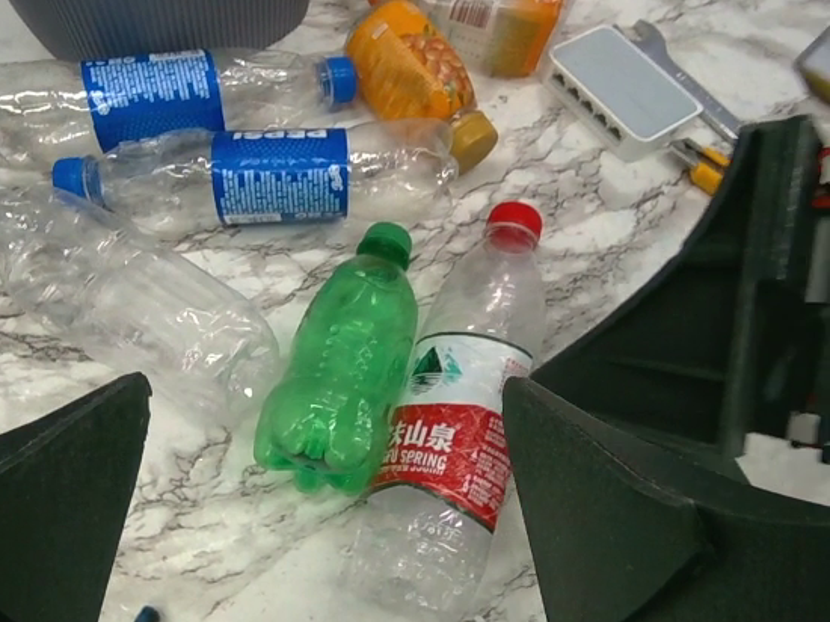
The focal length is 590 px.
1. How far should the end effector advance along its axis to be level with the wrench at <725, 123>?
31.5 centimetres
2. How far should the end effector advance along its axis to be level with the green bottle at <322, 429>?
4.6 centimetres
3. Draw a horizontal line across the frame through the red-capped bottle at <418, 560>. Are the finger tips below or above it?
above
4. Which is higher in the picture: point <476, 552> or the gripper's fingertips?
the gripper's fingertips
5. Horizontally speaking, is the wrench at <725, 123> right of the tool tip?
yep
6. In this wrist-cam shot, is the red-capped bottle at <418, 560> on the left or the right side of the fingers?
right
